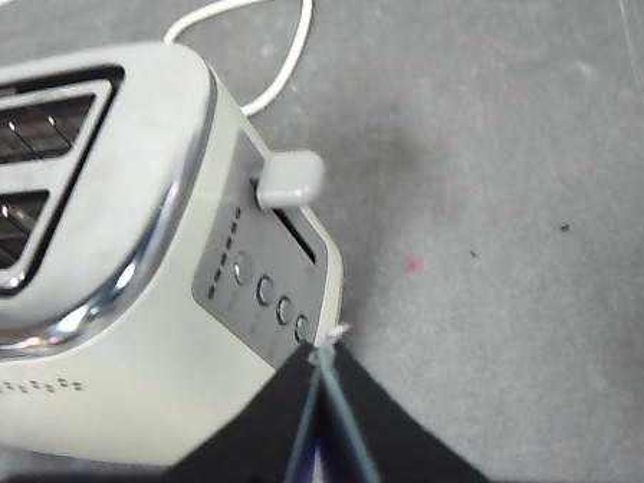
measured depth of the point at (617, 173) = 0.371 m.
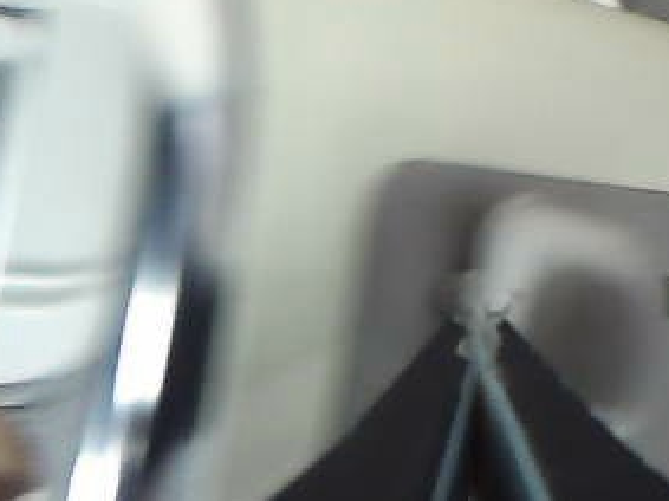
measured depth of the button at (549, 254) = 0.155 m.
